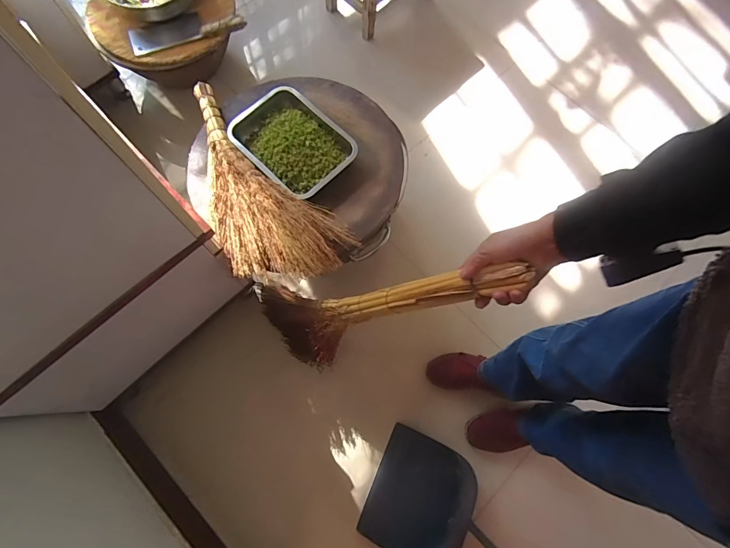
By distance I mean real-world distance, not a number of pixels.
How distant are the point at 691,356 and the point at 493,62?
1270 mm

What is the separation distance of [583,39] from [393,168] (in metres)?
1.284

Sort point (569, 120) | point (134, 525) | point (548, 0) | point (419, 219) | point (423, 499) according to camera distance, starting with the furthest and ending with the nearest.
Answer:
point (548, 0) > point (569, 120) > point (419, 219) > point (423, 499) > point (134, 525)

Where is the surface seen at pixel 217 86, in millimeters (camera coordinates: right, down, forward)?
(-480, -612, 1264)

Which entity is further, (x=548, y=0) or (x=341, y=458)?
(x=548, y=0)

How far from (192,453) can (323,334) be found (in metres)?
0.499

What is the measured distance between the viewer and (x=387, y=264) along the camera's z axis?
110.9cm

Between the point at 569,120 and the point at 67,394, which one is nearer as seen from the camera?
the point at 67,394

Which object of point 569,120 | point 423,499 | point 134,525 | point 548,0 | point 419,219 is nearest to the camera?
point 134,525

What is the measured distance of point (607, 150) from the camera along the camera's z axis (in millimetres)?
1268

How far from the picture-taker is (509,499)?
3.030ft

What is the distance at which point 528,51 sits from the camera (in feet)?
4.443

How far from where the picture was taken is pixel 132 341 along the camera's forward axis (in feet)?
2.821

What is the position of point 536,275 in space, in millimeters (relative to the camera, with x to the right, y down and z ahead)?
(192, 2, 434)

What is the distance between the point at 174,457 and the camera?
3.145 ft

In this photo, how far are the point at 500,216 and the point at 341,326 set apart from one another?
669mm

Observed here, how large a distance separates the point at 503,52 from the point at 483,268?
3.981 ft

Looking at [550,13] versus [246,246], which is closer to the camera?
[246,246]

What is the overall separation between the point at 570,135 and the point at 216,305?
121.8 cm

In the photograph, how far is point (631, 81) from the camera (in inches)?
53.47

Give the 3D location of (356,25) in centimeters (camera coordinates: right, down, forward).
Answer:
(-3.2, -90.0, 140.4)

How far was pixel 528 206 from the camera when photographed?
3.896 feet

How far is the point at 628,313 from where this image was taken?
0.524 m
